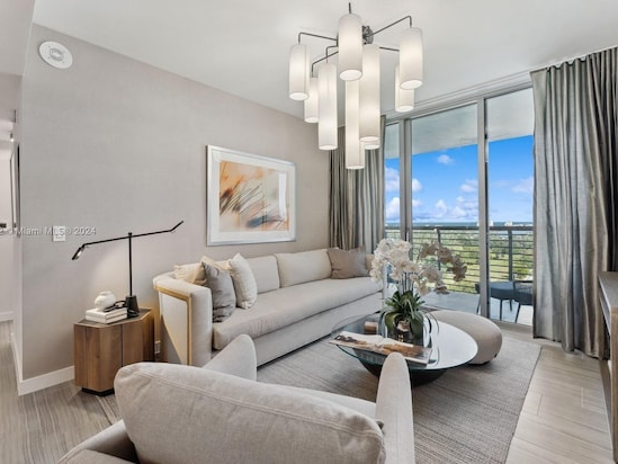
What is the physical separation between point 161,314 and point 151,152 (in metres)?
1.41

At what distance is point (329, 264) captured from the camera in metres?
4.02

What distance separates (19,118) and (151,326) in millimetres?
1775

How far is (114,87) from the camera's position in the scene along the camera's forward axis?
2.60 metres

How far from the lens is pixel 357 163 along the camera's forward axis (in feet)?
8.54

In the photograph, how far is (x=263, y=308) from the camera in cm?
266

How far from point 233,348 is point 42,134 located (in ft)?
7.38

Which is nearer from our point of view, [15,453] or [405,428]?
[405,428]

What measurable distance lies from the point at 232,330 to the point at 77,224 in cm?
144

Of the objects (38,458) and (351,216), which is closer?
(38,458)

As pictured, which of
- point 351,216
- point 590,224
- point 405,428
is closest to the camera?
point 405,428

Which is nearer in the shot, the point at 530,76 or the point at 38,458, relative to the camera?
the point at 38,458

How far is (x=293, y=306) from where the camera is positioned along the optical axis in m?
2.72

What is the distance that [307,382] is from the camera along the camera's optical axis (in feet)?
7.40

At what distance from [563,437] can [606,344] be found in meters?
1.43

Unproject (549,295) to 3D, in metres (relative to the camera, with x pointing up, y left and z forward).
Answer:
(-0.60, -2.26, 2.94)

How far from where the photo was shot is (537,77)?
2967mm

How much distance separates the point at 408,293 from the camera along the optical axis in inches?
82.7

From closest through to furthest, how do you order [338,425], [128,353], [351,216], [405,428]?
[338,425], [405,428], [128,353], [351,216]

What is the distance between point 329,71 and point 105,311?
92.6 inches

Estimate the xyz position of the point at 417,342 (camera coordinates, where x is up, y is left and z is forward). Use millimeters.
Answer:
(-715, -697, 2022)

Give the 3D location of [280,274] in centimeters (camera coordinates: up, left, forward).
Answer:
(-47, 31, 352)

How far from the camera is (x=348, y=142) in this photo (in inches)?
99.0
